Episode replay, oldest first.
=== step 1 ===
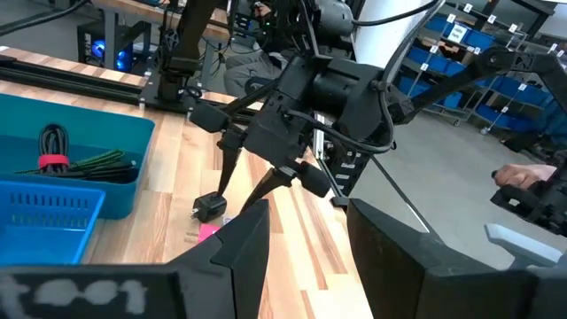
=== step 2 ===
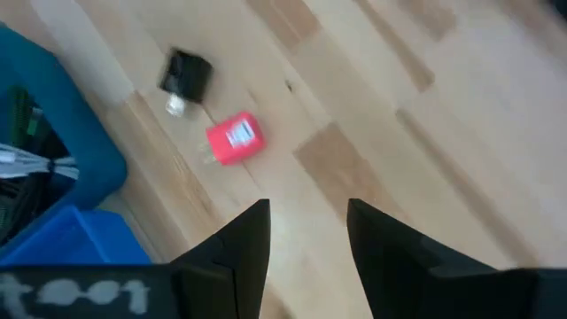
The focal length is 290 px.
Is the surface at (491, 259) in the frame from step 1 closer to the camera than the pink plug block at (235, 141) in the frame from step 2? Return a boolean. False
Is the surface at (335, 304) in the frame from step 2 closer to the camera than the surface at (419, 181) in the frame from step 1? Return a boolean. True
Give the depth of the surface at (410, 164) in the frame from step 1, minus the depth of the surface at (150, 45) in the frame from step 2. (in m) 3.03 meters
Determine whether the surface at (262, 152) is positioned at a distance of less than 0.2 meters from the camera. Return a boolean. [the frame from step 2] False
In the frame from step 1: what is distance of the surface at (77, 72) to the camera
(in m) 0.69 meters
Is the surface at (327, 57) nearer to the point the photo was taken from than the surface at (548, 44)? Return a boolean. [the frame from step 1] True
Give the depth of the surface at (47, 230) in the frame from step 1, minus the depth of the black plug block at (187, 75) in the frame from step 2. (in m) 0.10 meters
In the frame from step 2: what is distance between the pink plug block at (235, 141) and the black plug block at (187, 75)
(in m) 0.07 meters
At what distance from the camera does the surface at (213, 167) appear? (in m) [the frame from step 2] 0.27 meters
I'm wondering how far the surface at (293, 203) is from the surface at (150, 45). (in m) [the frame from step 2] 0.21 meters
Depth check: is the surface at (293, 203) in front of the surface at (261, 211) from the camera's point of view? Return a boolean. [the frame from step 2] False
